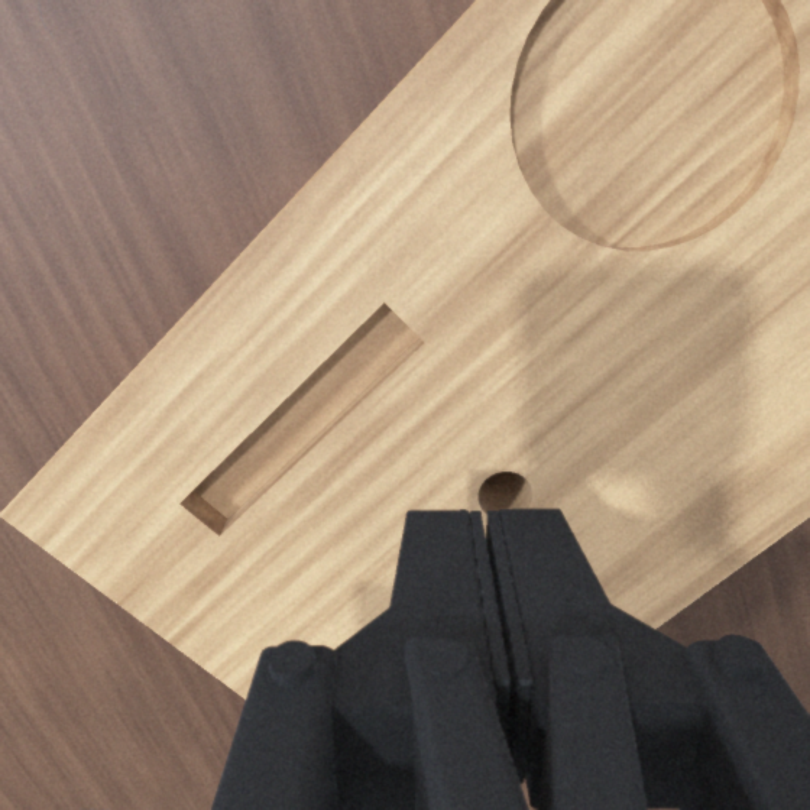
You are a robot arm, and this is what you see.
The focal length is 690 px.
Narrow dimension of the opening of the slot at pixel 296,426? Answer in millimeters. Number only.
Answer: 11
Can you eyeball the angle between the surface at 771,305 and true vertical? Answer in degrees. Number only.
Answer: 90
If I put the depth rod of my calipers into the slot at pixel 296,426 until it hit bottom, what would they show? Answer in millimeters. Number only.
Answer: 8
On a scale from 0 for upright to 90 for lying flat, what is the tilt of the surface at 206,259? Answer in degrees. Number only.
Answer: 90
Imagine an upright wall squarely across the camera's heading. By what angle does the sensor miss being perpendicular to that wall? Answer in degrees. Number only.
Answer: 20
